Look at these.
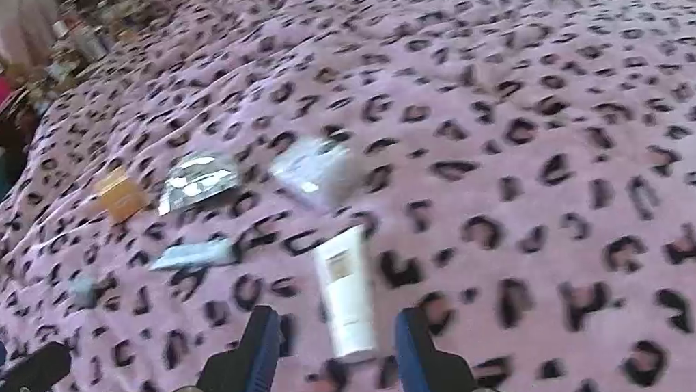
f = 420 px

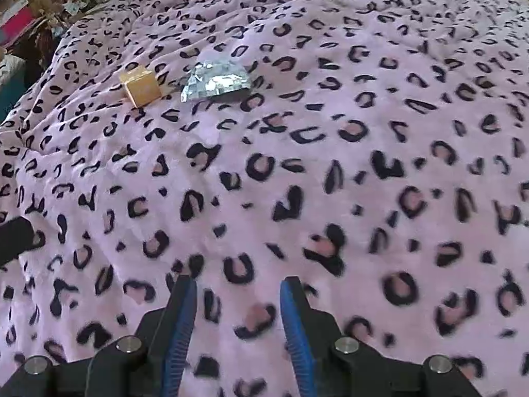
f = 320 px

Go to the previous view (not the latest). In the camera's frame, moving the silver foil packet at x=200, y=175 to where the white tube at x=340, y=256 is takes 157 millimetres right, 74 millimetres down and 122 millimetres back.
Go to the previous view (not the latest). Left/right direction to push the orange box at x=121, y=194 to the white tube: right.
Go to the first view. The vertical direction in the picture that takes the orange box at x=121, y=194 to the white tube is down.
